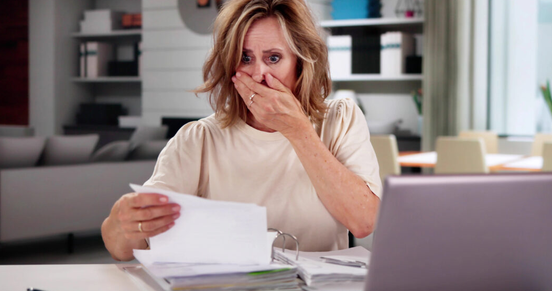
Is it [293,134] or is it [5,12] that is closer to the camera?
[293,134]

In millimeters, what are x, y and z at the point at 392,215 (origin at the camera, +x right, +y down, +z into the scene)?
(135, 81, 760)

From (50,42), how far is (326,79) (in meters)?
6.32

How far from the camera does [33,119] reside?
7.44 metres

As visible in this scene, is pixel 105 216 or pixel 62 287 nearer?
pixel 62 287

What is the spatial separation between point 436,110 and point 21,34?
187 inches

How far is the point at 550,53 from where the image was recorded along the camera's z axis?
18.5 ft

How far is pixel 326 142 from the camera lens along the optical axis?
1.50 m

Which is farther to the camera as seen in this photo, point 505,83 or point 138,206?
point 505,83

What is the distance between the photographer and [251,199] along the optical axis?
1.45m

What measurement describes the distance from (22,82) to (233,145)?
262 inches

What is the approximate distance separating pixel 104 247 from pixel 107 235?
327 cm

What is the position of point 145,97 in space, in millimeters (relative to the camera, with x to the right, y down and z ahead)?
(-1321, -493, 6647)

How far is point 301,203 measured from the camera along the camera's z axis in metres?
1.43

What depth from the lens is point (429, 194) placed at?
77 cm

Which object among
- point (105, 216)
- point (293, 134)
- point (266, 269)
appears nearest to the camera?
point (266, 269)

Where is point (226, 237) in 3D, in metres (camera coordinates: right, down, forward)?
(-0.08, 0.14, 1.00)

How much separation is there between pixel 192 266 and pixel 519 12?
17.5ft

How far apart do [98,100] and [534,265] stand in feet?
23.7

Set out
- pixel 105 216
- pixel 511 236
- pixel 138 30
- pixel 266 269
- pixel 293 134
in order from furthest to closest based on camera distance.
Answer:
pixel 138 30 > pixel 105 216 > pixel 293 134 > pixel 266 269 > pixel 511 236

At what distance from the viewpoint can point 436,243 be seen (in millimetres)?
806

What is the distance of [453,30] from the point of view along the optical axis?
18.2 feet

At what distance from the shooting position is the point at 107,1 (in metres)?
7.54
